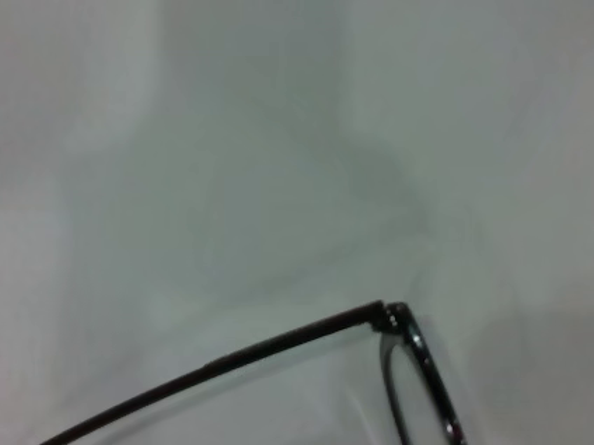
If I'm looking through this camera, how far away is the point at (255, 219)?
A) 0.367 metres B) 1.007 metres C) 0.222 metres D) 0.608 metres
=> C
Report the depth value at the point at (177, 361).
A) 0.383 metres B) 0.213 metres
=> B
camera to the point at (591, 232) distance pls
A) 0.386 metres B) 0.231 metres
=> B
